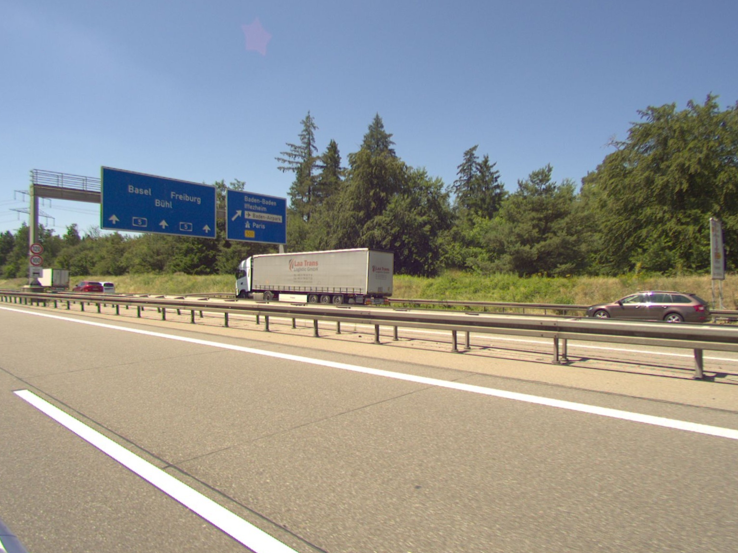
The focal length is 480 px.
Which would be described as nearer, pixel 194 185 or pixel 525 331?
pixel 525 331

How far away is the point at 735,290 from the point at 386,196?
4117 cm

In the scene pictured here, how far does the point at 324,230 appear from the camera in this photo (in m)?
73.9

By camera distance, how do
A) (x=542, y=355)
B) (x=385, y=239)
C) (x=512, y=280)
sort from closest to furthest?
(x=542, y=355)
(x=512, y=280)
(x=385, y=239)

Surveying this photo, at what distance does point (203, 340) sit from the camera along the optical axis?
11332mm

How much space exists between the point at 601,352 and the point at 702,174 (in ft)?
116

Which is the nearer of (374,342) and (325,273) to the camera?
(374,342)

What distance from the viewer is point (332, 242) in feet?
201

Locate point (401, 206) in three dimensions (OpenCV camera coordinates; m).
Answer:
(3.77, -7.89, 55.19)

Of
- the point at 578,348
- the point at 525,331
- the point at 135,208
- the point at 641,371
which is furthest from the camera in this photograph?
the point at 135,208

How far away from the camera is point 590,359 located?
845 cm

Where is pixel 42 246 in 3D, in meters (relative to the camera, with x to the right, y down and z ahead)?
(-22.00, -1.99, 31.92)

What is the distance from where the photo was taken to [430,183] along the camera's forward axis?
6194 cm

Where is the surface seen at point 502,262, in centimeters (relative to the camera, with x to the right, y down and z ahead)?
(1163, -116, 4180)

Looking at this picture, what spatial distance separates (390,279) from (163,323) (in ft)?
53.8

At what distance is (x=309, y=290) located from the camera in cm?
3515

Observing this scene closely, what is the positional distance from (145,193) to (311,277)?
1482cm

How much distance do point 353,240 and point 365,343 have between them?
1864 inches

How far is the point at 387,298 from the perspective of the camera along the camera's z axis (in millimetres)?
30510

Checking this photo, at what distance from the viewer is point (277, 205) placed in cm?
4663

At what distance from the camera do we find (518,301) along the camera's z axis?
3063 cm

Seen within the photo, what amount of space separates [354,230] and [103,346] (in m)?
48.8

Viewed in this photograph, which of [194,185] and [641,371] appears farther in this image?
[194,185]
